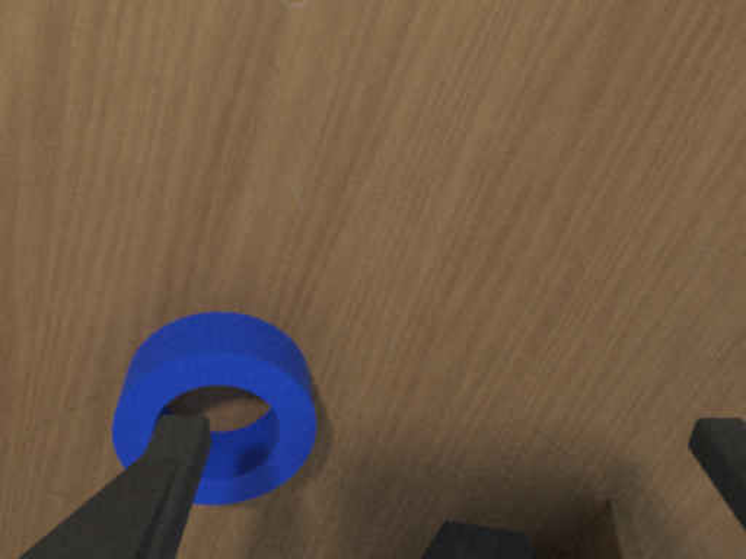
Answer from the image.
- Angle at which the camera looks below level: 60 degrees
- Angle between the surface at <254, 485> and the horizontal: 0 degrees
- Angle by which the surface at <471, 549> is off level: 90 degrees
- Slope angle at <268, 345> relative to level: 90 degrees
